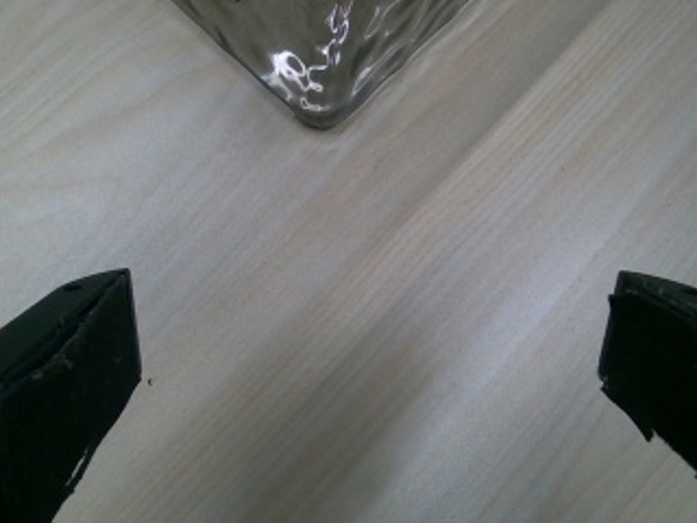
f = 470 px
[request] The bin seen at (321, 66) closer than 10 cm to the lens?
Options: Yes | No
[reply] No
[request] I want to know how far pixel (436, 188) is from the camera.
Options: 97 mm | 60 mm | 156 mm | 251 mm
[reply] 156 mm
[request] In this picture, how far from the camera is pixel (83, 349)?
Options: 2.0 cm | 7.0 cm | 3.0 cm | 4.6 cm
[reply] 7.0 cm
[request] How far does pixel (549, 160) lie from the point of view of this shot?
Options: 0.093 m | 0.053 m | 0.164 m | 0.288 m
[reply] 0.164 m
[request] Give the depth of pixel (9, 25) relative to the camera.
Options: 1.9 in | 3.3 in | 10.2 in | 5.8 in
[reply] 5.8 in
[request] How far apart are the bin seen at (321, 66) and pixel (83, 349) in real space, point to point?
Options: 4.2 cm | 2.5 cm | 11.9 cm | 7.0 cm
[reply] 11.9 cm
